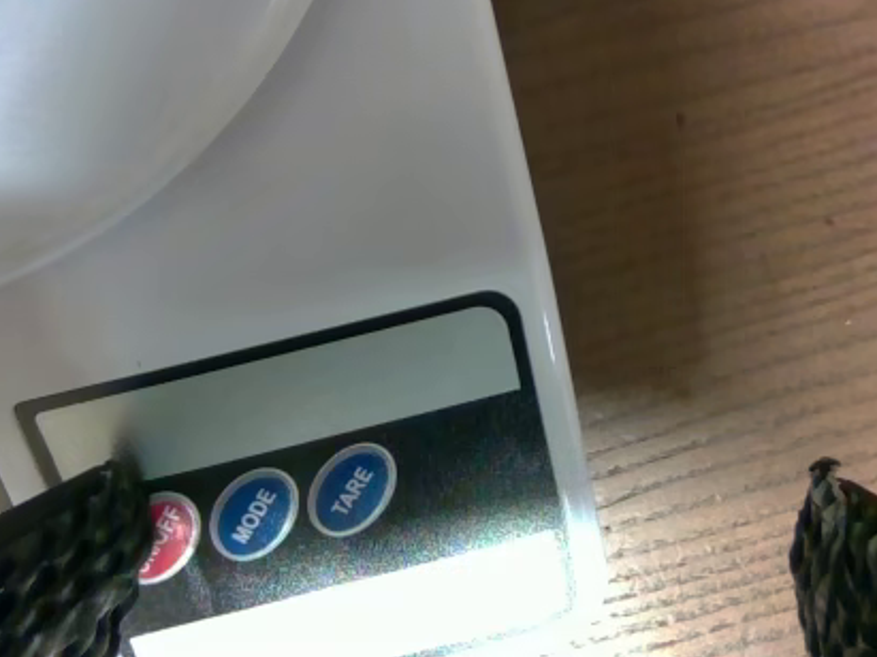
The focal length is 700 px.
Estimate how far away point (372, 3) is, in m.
0.087
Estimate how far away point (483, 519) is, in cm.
10.2
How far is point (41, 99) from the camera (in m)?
0.072
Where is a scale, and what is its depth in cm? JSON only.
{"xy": [293, 338], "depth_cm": 9.3}
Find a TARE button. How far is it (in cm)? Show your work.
Position in the image: (355, 481)
Edges: (320, 474), (385, 506)
Size in pixels = √((385 − 320)² + (506 − 474)²) = 72 px
Actual size ≈ 1.0 cm
Distance = focal length × actual size / size in pixels = 700 × 1.0 / 72 = 9.7 cm
